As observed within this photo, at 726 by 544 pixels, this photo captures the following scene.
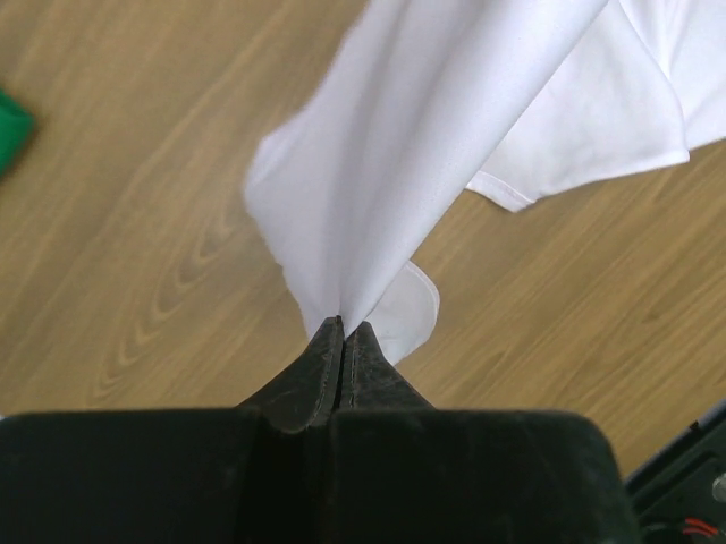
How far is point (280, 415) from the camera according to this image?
0.237ft

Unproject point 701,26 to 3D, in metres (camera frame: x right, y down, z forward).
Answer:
(0.205, -0.154, 0.269)

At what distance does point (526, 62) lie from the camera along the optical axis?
0.509 ft

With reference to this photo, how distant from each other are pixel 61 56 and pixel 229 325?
18.6 centimetres

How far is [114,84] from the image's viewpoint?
25.5 centimetres

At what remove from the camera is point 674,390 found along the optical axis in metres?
0.355

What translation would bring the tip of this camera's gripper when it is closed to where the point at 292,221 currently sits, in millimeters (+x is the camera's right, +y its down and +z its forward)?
(-43, -53, 141)

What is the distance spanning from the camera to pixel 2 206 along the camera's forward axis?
0.272m

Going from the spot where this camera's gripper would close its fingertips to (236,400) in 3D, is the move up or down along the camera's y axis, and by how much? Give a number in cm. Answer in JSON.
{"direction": "down", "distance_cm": 7.4}

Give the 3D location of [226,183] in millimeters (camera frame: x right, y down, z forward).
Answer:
(-88, -60, 277)

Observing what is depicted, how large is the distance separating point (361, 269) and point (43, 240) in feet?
0.801

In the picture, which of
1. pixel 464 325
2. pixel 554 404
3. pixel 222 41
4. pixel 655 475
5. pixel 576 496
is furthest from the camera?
pixel 655 475

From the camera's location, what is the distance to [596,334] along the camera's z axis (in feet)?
1.092

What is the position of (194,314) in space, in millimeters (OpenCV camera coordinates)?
(-118, 25, 303)

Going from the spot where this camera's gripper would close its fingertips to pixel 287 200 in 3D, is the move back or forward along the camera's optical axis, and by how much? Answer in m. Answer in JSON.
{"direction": "forward", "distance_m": 0.137}

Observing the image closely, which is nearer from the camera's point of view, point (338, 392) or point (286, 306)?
point (338, 392)

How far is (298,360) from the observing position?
0.339ft

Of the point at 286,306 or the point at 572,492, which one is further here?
the point at 286,306

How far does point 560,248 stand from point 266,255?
203 mm

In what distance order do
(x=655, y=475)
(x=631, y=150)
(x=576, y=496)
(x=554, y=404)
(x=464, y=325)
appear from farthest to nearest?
(x=655, y=475)
(x=554, y=404)
(x=464, y=325)
(x=631, y=150)
(x=576, y=496)

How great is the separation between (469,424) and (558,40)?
0.173 m

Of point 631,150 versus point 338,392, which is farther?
point 631,150

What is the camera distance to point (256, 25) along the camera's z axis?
251mm

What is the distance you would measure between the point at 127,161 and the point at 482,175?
0.220m

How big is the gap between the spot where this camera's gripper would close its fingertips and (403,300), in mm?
160

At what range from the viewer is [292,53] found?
257mm

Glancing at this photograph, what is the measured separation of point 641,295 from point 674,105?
0.135 m
